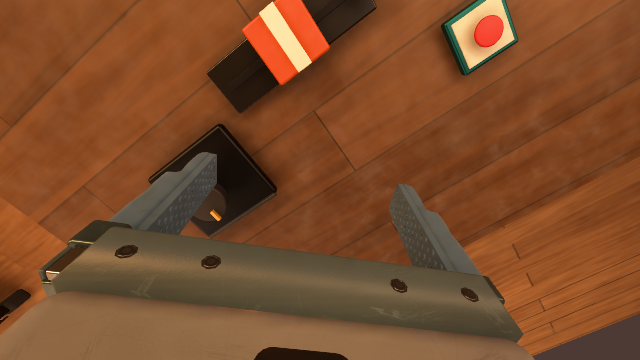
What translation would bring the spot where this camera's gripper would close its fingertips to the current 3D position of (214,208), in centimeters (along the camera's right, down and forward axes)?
(-17.0, 4.6, 27.6)

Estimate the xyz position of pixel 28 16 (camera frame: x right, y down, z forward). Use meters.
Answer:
(-0.436, -0.244, 0.390)

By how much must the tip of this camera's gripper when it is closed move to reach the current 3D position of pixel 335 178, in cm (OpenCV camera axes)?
(3.8, -0.5, 34.8)

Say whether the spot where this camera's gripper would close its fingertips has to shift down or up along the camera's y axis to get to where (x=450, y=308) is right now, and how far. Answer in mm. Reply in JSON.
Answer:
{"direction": "down", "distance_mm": 32}

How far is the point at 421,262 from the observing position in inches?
4.71

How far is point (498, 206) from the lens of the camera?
54.9 centimetres

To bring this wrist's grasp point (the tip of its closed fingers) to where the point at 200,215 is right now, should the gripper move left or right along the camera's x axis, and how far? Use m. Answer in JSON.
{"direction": "left", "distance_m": 0.196}

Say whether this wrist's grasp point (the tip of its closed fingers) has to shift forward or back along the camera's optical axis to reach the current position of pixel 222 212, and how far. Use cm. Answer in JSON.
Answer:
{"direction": "forward", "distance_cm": 28.0}

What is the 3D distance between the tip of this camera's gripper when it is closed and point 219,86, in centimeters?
33.7

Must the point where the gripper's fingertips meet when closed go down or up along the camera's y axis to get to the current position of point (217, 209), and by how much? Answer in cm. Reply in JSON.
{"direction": "down", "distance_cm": 4.8}

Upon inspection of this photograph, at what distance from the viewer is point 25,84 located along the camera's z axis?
0.43 meters

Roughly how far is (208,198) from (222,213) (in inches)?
1.36

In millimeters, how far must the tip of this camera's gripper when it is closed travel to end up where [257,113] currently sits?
332

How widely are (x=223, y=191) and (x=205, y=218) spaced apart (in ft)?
0.19

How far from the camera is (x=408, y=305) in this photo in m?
0.07

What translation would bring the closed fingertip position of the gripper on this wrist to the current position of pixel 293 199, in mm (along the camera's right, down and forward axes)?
(-46, 38, 364)

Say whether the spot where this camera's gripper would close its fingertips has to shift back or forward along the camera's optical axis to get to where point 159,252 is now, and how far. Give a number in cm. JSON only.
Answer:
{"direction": "back", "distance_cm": 9.7}

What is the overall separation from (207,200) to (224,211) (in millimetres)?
33

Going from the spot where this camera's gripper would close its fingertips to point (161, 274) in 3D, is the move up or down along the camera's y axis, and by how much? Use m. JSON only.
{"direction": "down", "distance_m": 0.020}

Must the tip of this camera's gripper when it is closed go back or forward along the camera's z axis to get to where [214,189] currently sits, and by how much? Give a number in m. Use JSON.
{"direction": "forward", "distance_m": 0.263}
